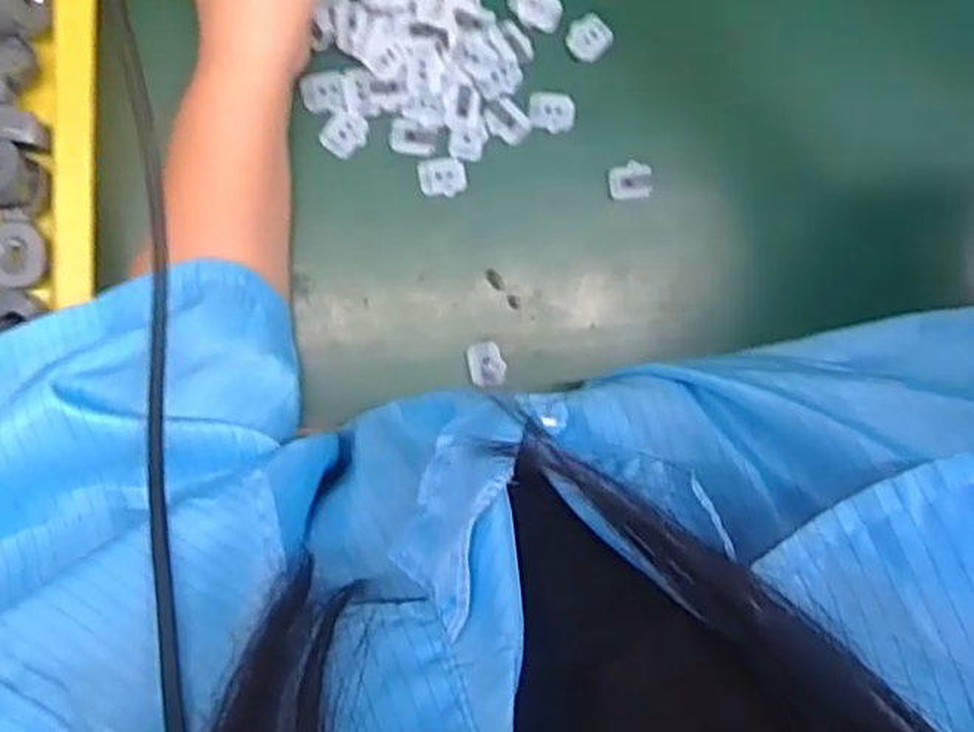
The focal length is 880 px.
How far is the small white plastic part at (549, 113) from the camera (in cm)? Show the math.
Edges: (528, 112), (575, 112)
Real size ≈ 2.3 cm
Apparent size = 575 - 528 = 47 px
Depth = focal length * real size / apparent size = 880 * 2.3 / 47 = 43.1 cm
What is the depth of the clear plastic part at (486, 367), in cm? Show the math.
Edges: (486, 341), (486, 387)
Real size ≈ 2.2 cm
Apparent size = 387 - 341 = 46 px
Depth = focal length * real size / apparent size = 880 * 2.2 / 46 = 42.1 cm
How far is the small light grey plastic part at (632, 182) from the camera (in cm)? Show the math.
Edges: (607, 180), (652, 180)
Real size ≈ 2.3 cm
Apparent size = 652 - 607 = 45 px
Depth = focal length * real size / apparent size = 880 * 2.3 / 45 = 45.0 cm
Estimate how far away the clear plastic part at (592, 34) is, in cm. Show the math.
Edges: (604, 21), (571, 54)
Real size ≈ 2.3 cm
Apparent size = sqrt((604 - 571)^2 + (54 - 21)^2) = 47 px
Depth = focal length * real size / apparent size = 880 * 2.3 / 47 = 43.1 cm
